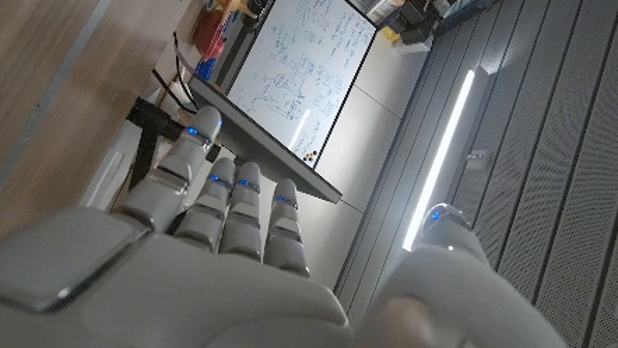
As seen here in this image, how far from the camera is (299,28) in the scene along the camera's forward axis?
2126 millimetres

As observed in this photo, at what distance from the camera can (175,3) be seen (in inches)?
18.67

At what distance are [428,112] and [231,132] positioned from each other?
7.394ft

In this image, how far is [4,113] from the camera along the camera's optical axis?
222 mm

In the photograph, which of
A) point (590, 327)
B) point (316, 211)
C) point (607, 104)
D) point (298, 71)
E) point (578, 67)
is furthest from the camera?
point (316, 211)

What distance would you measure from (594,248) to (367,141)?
1.650 metres

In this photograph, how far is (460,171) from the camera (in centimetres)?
198.7

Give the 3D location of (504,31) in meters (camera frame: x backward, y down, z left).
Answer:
(-2.232, -0.930, -1.379)

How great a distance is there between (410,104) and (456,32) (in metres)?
0.662

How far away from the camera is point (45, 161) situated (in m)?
0.313

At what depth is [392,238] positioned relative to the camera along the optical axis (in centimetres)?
224.7

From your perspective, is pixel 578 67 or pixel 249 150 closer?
pixel 249 150

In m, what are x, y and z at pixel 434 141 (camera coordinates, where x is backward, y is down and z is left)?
(-2.333, -0.219, -0.934)

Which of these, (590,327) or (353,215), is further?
(353,215)

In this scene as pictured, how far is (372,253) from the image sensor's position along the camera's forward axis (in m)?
2.356

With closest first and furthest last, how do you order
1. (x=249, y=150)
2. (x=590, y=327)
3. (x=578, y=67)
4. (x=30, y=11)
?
(x=30, y=11) < (x=249, y=150) < (x=590, y=327) < (x=578, y=67)

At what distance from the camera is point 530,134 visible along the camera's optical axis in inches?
66.82

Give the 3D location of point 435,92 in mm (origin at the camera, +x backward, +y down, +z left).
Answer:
(-2582, -615, -1042)

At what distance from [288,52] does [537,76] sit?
1512 millimetres

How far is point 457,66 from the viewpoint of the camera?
2498 millimetres

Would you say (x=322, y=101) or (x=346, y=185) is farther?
(x=346, y=185)

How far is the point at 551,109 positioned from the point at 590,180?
466 mm

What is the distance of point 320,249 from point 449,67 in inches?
68.46
